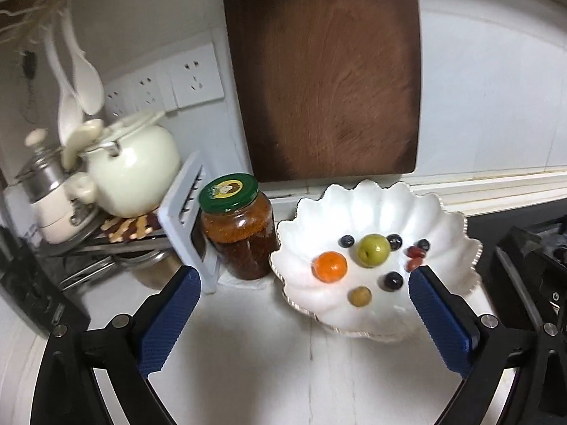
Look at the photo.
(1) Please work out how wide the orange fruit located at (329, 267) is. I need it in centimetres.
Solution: 4.9 centimetres.
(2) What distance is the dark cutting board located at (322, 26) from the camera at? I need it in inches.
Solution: 11.2 inches.
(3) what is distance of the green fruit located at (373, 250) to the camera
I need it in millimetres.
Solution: 338 millimetres.
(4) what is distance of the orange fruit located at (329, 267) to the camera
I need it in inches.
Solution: 13.1 inches.
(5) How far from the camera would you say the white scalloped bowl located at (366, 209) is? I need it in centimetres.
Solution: 43.7 centimetres.
